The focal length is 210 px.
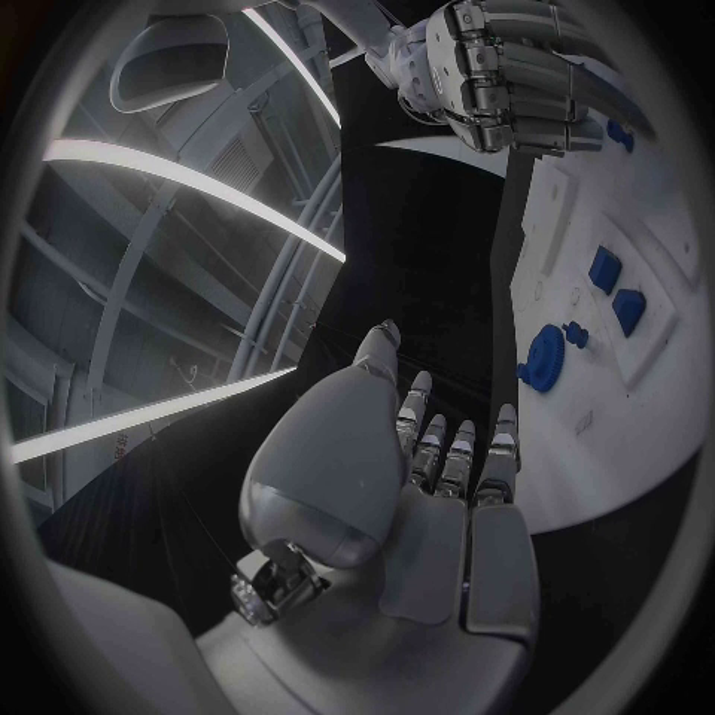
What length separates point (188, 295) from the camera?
1696 millimetres

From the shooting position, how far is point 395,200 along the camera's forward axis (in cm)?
127.8

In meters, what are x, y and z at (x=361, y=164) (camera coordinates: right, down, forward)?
(0.011, -1.115, 1.202)

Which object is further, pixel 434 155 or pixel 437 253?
pixel 437 253

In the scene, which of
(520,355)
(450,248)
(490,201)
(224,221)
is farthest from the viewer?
(224,221)

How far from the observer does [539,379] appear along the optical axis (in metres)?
0.156

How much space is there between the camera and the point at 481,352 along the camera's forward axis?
3.651 feet

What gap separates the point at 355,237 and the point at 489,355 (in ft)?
4.377

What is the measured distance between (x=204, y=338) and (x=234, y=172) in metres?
1.608

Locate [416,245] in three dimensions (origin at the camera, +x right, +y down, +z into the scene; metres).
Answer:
(0.440, -0.703, 1.441)

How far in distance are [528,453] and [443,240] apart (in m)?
1.429

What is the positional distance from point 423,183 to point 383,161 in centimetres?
30.1

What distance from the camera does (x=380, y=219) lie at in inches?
57.12

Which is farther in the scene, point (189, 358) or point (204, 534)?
point (189, 358)

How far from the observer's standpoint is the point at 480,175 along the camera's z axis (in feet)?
2.862

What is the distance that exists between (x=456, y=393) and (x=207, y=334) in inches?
101.41

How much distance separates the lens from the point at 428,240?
1359 mm

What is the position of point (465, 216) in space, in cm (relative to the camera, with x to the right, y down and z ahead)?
(69.2, -74.0, 109.3)

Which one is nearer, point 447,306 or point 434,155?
point 434,155

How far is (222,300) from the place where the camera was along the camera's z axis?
2067mm

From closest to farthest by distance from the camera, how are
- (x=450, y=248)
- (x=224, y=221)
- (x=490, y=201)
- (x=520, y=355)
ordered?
1. (x=520, y=355)
2. (x=490, y=201)
3. (x=450, y=248)
4. (x=224, y=221)

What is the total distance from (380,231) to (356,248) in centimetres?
31.0

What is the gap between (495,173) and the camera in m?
0.815
